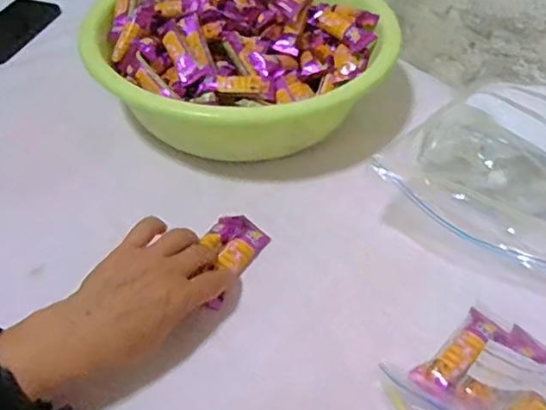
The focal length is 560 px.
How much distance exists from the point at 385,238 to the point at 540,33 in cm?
30.2

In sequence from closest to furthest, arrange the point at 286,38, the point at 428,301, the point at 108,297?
the point at 108,297 < the point at 428,301 < the point at 286,38

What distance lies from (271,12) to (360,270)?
335mm

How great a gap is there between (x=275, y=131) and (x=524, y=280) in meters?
0.265

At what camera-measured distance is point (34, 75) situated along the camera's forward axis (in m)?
0.701

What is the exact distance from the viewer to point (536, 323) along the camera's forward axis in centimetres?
48.0

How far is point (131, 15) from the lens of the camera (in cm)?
61.4

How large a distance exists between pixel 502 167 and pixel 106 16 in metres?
0.452

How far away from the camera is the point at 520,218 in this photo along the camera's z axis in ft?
1.772

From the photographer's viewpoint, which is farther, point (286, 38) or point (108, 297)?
point (286, 38)

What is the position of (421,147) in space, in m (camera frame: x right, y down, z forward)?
(0.147, -0.057, 0.561)

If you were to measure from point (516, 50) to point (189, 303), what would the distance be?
48.7 cm

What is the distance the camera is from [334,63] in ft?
2.053

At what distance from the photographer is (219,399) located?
433 millimetres

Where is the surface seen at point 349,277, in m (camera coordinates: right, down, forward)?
(0.070, 0.067, 0.523)

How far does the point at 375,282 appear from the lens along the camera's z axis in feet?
1.710

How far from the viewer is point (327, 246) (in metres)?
0.541

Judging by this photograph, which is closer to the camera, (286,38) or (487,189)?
(487,189)

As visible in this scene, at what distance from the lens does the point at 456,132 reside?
55.5cm

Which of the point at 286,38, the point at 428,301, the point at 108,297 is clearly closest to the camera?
the point at 108,297

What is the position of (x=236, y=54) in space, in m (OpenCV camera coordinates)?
(-0.041, -0.166, 0.613)

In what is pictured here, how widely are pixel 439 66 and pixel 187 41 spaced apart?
0.340 m
